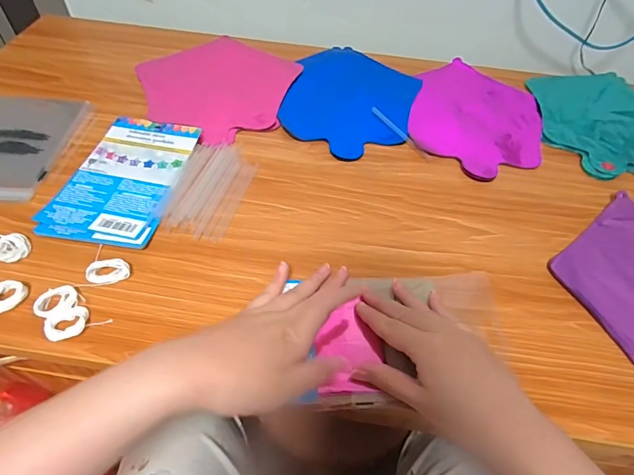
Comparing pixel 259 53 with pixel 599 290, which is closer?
pixel 599 290

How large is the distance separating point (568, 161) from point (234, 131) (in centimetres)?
43.5

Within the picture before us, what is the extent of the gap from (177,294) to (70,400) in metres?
0.13

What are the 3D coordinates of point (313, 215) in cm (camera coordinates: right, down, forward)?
(-0.4, -2.4, 43.6)

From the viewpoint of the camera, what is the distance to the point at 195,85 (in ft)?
1.84

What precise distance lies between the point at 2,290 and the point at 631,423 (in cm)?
55.0

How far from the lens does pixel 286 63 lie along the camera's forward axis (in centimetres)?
61.5

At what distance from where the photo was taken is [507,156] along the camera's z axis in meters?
0.51

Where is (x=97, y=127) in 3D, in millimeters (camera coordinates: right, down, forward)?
(-283, -142, 511)

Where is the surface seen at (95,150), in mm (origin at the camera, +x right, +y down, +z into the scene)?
(-268, -105, 478)

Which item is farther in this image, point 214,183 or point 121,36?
point 121,36

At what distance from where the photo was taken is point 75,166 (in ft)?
1.52

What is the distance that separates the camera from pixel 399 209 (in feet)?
1.48

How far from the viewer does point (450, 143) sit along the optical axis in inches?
20.35

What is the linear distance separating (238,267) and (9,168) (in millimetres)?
306

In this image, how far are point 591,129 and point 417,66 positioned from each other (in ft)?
0.88

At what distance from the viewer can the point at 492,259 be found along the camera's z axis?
16.17 inches

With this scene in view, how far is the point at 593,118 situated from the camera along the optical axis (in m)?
0.58

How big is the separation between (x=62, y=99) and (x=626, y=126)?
0.80 metres

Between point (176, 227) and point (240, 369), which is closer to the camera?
point (240, 369)

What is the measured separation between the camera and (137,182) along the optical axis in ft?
1.48

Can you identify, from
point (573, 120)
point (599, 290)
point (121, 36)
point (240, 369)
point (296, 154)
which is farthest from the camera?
point (121, 36)

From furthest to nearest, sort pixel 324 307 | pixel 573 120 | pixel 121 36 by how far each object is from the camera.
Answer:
pixel 121 36 → pixel 573 120 → pixel 324 307
